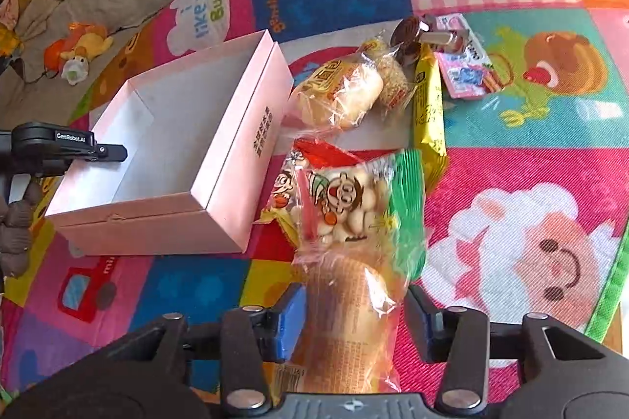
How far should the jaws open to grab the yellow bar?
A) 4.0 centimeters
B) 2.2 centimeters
B

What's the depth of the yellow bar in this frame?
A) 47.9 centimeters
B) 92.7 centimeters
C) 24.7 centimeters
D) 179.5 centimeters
C

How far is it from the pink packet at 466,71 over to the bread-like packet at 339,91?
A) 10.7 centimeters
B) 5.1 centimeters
A

